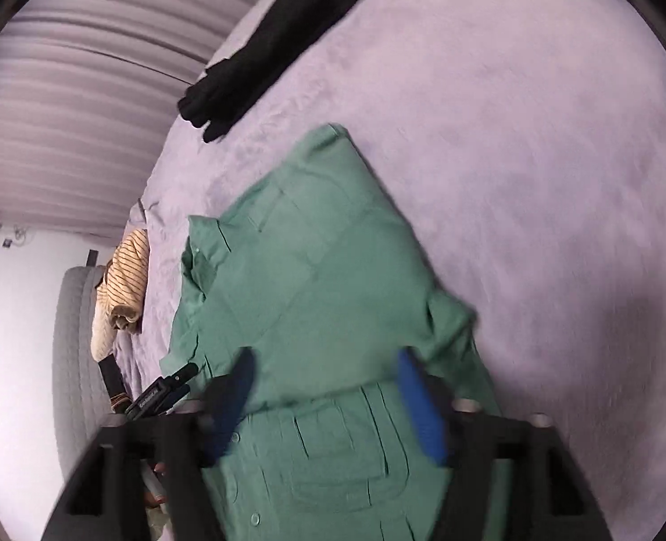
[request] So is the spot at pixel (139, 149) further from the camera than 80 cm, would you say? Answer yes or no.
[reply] Yes
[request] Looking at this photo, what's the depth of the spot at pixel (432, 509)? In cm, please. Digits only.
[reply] 10.6
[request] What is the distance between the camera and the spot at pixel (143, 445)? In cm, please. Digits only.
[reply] 5.4
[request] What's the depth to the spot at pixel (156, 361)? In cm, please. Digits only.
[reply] 60.1
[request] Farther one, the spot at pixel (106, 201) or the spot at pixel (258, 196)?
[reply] spot at pixel (106, 201)
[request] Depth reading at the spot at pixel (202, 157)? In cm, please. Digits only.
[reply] 51.8
